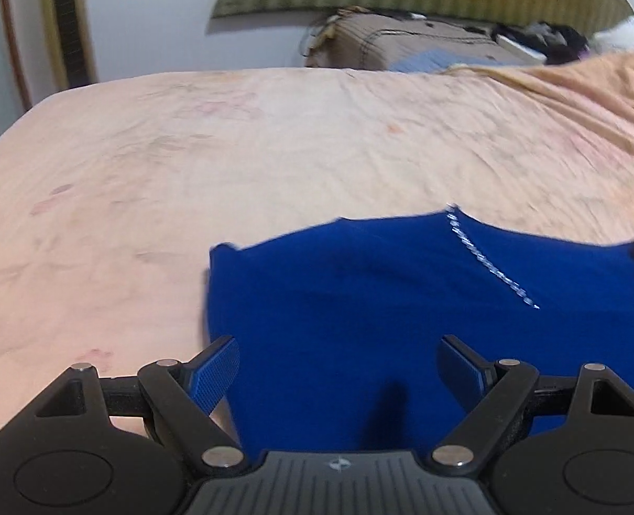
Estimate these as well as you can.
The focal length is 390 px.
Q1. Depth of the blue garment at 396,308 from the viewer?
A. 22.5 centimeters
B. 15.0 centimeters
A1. A. 22.5 centimeters

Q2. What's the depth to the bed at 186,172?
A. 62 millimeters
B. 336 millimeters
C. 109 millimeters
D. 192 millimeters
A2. B. 336 millimeters

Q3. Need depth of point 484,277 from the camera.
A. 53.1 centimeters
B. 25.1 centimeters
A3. B. 25.1 centimeters

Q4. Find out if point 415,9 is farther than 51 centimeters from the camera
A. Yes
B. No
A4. A. Yes

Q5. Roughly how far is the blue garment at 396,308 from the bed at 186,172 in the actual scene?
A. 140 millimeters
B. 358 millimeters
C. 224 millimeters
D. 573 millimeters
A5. C. 224 millimeters

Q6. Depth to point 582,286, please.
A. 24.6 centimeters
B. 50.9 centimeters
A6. A. 24.6 centimeters

